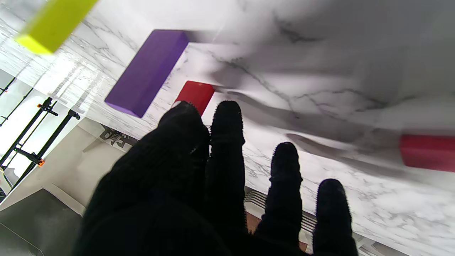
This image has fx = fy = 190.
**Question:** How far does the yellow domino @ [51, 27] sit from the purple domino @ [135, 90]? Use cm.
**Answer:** 3.1 centimetres

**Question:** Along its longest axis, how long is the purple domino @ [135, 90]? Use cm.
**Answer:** 4.3 centimetres

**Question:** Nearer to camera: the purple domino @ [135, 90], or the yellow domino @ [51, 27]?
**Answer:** the yellow domino

